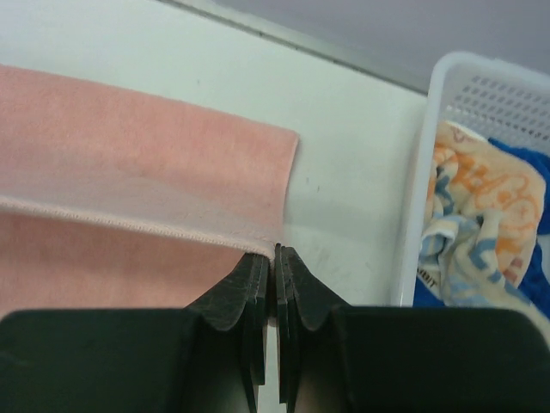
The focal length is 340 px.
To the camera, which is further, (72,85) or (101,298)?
(72,85)

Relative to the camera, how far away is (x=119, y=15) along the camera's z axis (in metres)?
0.423

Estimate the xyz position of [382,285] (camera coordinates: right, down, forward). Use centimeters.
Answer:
(12.3, 9.0, 37.9)

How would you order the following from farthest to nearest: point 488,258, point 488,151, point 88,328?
point 488,151 > point 488,258 > point 88,328

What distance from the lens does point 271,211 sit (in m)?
0.378

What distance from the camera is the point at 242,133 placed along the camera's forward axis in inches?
15.55

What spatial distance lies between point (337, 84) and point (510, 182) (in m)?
0.229

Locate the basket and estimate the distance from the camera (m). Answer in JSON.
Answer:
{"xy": [427, 146], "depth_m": 0.306}

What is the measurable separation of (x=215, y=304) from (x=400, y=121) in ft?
1.368

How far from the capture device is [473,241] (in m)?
0.343

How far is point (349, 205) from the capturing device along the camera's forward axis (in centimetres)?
39.8

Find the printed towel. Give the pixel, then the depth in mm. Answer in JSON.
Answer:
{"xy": [485, 207], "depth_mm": 354}

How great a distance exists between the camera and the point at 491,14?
35.9cm

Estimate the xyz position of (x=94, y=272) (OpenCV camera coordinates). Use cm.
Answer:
(-18.5, 6.9, 34.7)

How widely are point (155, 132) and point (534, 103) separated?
419 millimetres

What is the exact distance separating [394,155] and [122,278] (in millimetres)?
345

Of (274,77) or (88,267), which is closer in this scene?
(88,267)

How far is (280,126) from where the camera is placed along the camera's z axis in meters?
0.411

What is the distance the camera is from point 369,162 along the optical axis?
1.360ft
